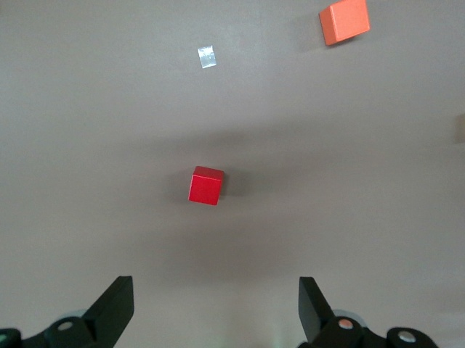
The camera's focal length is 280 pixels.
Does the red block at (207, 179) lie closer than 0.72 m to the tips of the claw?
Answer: Yes.
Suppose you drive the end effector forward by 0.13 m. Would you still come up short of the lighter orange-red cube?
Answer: Yes.
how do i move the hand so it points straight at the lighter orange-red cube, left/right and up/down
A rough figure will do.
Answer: Right: 0.16 m, up: 0.26 m.
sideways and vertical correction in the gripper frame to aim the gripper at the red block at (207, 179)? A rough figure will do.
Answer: Left: 0.03 m, up: 0.03 m.
